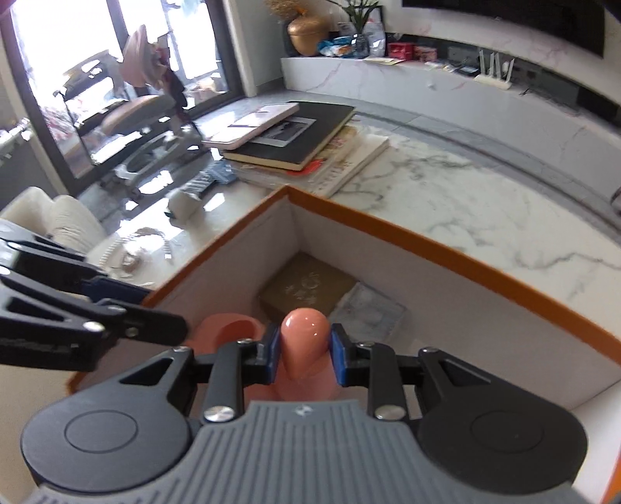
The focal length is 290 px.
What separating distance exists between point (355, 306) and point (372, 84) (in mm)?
1865

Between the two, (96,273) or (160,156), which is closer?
(96,273)

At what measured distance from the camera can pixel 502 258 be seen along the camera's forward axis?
276 millimetres

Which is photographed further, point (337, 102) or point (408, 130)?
point (337, 102)

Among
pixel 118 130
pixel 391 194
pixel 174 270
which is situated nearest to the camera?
pixel 174 270

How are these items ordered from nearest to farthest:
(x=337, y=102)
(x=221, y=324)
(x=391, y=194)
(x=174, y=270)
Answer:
(x=221, y=324)
(x=174, y=270)
(x=391, y=194)
(x=337, y=102)

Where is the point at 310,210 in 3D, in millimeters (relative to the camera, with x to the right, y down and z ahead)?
(3, -37, 212)

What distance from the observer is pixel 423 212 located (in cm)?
34.2

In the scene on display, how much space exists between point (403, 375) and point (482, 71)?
1.809 metres

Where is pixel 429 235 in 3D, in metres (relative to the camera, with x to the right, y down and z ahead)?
(0.142, -0.030, 0.315)

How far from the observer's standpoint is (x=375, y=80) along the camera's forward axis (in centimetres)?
156.4

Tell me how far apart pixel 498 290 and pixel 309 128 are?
14.60 inches

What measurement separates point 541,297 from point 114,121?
1628 millimetres

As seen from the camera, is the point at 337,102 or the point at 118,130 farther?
the point at 337,102

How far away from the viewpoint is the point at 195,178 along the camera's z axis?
455 millimetres

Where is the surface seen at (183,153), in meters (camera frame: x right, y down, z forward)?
(-0.706, -0.616, 1.484)

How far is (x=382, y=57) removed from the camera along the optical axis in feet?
4.907

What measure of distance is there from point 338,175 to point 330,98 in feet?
5.994

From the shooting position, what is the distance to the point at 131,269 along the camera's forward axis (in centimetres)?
34.9

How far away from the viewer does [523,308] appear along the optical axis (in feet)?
0.444

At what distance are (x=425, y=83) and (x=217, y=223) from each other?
1576mm

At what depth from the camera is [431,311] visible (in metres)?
0.196

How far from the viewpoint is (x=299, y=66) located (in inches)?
76.25
